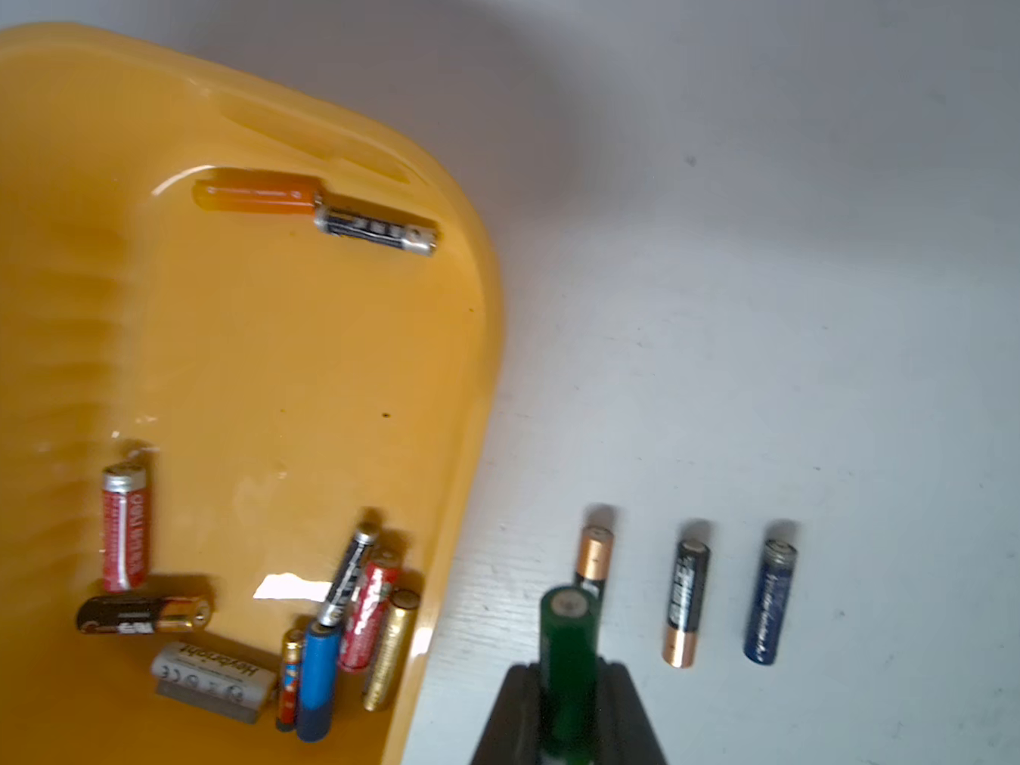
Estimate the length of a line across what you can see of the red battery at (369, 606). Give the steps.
Physical size: about 5.0 cm
Edge pixels: (349, 671), (388, 551)
Apparent size = sqrt((388 - 349)^2 + (671 - 551)^2) = 126 px
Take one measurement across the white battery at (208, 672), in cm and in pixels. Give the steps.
Physical size: about 4.8 cm
Edge pixels: (157, 656), (270, 692)
Apparent size = sqrt((270 - 157)^2 + (692 - 656)^2) = 119 px
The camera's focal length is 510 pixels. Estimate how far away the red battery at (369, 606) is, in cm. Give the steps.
Distance from the camera = focal length * physical size / apparent size = 510 * 5.0 / 126 = 20.2 cm
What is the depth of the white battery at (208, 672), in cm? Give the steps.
Distance from the camera = focal length * physical size / apparent size = 510 * 4.8 / 119 = 20.6 cm
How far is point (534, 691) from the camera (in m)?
0.087
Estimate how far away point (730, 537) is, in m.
0.214
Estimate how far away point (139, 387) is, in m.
0.203
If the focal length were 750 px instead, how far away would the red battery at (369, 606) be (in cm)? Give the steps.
Distance from the camera = focal length * physical size / apparent size = 750 * 5.0 / 126 = 29.8 cm
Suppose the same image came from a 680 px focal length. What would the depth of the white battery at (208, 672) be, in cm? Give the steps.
Distance from the camera = focal length * physical size / apparent size = 680 * 4.8 / 119 = 27.4 cm
